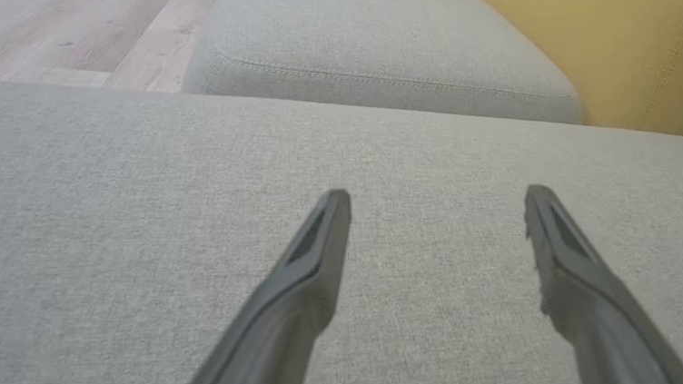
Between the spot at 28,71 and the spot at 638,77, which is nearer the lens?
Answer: the spot at 638,77
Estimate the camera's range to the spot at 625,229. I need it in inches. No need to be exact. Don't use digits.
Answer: eleven inches
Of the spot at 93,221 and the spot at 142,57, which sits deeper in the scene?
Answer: the spot at 142,57
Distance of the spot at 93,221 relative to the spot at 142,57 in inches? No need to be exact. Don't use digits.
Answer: forty-five inches
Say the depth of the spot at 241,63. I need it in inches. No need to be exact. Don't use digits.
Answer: twenty-two inches
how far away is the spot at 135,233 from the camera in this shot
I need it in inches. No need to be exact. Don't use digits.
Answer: ten inches
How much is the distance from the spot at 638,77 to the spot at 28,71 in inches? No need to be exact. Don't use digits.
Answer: fifty inches
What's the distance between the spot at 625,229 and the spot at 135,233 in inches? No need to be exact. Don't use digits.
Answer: twelve inches
